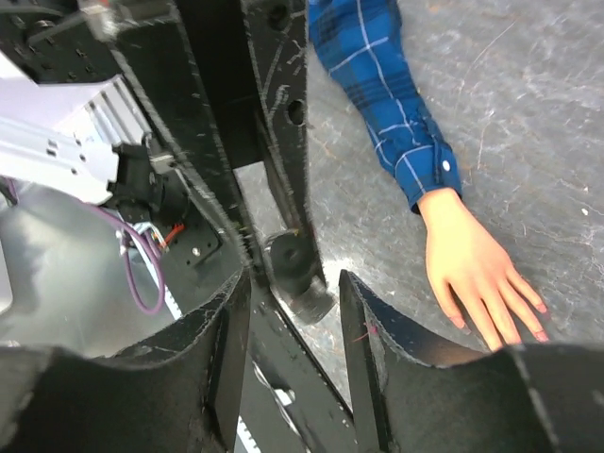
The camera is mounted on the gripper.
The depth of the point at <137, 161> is 44.7 cm.
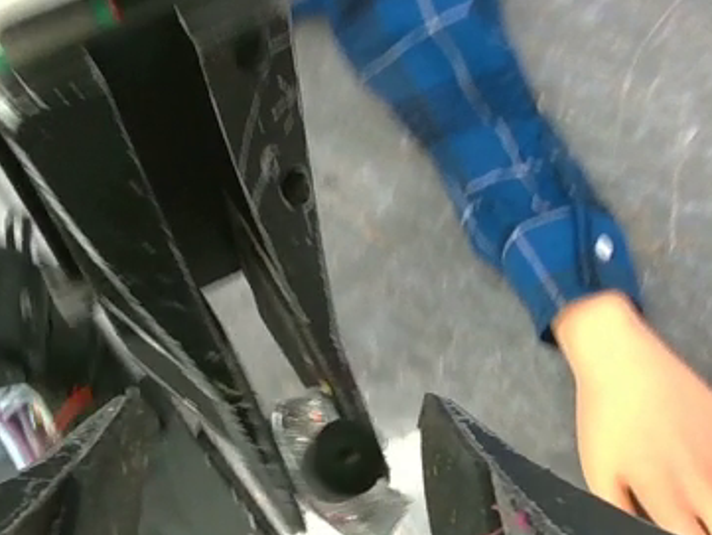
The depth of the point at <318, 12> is 63.0 cm.
